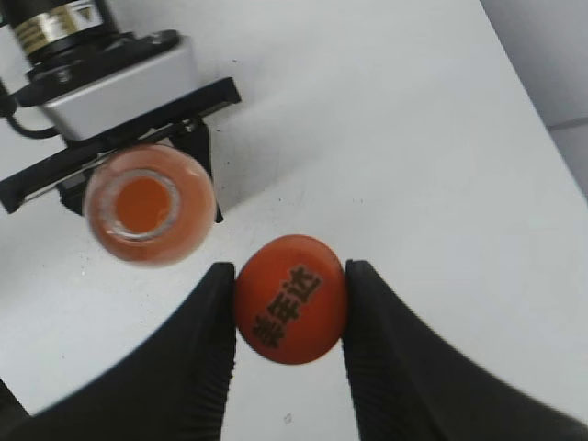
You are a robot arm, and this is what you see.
Q: From where the camera is, is the surface at <340, 323> the more distant one compared to the surface at <106, 38>? (yes/no)
A: no
Q: From where the camera is, is the cap at <290, 298> the more distant one compared to the surface at <295, 226>? (yes/no)
A: no
Q: From where the camera is, is the surface at <227, 338> the more distant one compared to the surface at <108, 384>? (yes/no)
A: yes
Q: From where the camera is, is the surface at <331, 309> the more distant one compared to the surface at <353, 63>? (yes/no)
A: no
Q: In the actual world, the cap at <290, 298> is how far from the surface at <295, 226>? In cm, please.
A: 30.5 centimeters or so.
